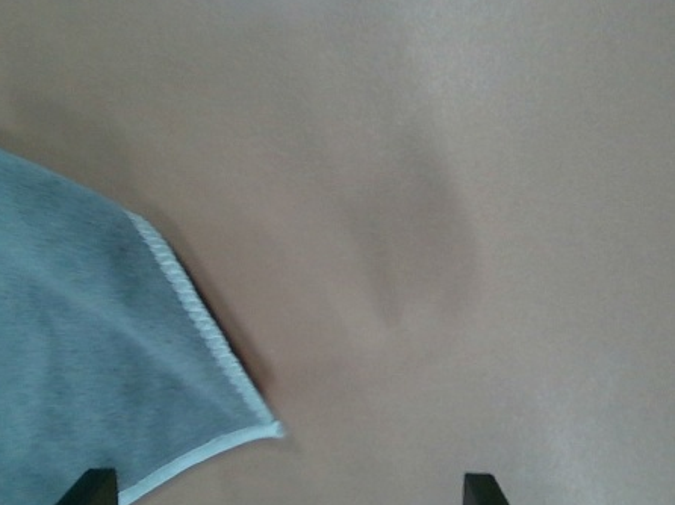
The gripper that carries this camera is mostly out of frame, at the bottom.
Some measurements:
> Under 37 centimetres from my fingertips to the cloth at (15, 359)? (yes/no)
yes
